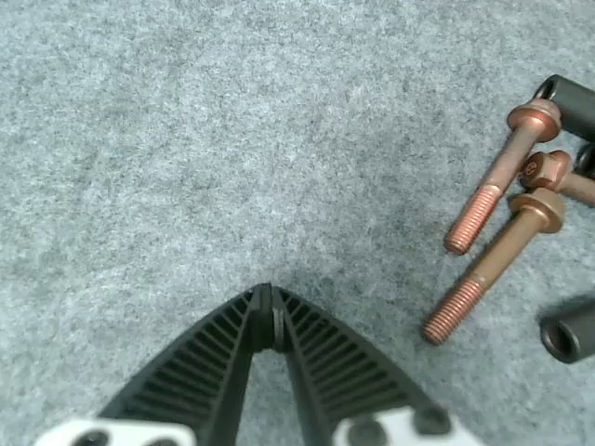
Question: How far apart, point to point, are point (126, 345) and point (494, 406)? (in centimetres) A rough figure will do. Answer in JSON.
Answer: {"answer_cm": 13}

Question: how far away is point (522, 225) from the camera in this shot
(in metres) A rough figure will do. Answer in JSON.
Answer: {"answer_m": 0.16}

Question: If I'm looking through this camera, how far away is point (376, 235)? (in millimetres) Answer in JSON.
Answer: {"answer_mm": 167}

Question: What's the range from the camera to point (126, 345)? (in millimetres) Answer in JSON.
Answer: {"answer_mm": 145}

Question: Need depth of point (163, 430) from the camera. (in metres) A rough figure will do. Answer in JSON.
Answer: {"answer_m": 0.07}

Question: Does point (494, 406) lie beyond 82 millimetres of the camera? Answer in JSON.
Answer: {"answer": true}

